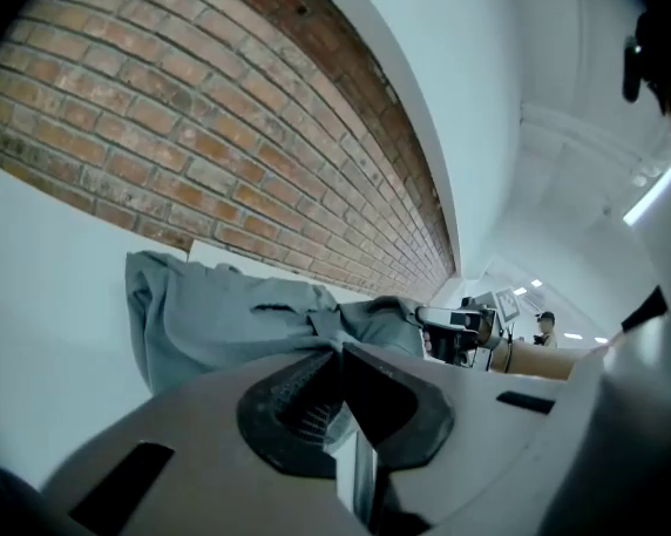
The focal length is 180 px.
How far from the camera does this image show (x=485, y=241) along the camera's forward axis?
2.130m

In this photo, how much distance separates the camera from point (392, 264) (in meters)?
1.065

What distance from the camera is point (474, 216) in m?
1.147

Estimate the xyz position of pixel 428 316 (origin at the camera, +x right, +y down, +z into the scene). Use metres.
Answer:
(0.145, 0.076, 0.252)

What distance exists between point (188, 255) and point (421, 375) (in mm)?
439

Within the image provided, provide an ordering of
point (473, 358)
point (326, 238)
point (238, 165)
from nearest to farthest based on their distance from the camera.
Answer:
point (473, 358), point (238, 165), point (326, 238)

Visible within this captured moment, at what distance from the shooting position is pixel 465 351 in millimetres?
241

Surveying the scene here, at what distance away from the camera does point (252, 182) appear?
0.399 m

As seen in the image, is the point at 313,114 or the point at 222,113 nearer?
the point at 222,113

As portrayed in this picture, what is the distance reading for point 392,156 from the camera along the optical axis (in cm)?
58.7

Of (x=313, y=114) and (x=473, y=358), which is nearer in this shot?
(x=473, y=358)

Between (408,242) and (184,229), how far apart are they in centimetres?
107.3

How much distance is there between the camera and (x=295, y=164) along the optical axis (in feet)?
1.416

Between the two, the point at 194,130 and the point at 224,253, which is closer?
the point at 194,130

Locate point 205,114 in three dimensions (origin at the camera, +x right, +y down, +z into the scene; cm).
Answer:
(-27.9, -32.5, 24.8)

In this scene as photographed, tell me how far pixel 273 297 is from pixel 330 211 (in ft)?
1.213

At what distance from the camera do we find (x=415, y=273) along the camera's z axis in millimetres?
1405

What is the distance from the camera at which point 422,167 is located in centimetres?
71.1

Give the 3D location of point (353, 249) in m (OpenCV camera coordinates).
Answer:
(0.081, -0.083, 0.774)

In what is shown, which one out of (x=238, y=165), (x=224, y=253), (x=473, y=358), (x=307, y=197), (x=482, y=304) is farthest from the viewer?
(x=307, y=197)

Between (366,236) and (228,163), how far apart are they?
59.5 centimetres

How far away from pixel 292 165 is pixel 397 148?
0.423 meters

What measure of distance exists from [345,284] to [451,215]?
0.772 m
